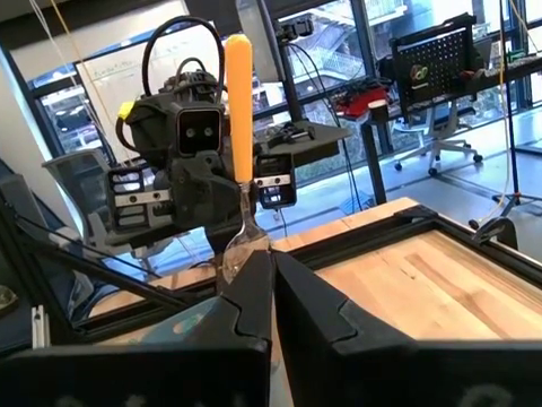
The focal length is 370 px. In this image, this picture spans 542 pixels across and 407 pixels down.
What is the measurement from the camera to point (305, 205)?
3339 millimetres

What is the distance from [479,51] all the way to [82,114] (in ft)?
10.461

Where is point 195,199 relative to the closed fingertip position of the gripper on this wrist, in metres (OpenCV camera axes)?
(-0.067, -0.022, 0.197)

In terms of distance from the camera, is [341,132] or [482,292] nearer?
[482,292]

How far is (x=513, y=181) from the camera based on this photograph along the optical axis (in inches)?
95.34

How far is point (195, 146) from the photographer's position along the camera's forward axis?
0.350m

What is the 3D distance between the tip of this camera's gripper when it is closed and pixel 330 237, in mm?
685

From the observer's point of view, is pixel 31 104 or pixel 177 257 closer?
pixel 177 257

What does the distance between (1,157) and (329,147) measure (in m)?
3.112

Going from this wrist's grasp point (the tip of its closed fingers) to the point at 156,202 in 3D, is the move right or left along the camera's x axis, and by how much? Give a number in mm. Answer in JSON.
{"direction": "left", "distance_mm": 102}

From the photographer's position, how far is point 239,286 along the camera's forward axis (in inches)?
3.11

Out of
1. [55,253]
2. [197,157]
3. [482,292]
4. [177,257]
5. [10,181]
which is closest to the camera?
[197,157]

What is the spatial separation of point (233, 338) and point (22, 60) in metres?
3.944

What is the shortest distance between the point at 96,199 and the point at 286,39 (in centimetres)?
160.2

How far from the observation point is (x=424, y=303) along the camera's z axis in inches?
20.97

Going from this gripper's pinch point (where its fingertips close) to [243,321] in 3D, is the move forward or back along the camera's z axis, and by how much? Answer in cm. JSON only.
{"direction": "back", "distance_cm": 4.6}

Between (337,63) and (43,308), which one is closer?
(43,308)

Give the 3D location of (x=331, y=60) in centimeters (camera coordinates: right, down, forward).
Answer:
(58.2, -139.4, 361.0)

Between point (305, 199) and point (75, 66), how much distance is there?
7.726ft

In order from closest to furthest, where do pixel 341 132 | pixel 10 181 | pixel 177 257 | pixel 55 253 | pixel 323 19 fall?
pixel 55 253
pixel 341 132
pixel 10 181
pixel 177 257
pixel 323 19

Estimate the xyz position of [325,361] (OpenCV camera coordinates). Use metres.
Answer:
(0.009, 0.026, 0.062)

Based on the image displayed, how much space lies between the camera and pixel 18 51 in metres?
3.034

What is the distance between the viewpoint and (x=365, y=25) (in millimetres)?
3535

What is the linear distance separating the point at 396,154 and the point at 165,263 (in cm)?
253.5

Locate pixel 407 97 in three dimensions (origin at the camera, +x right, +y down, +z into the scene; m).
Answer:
(0.811, -0.634, 2.251)

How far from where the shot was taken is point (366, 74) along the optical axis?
3690 millimetres

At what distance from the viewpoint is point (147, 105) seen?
0.375 m
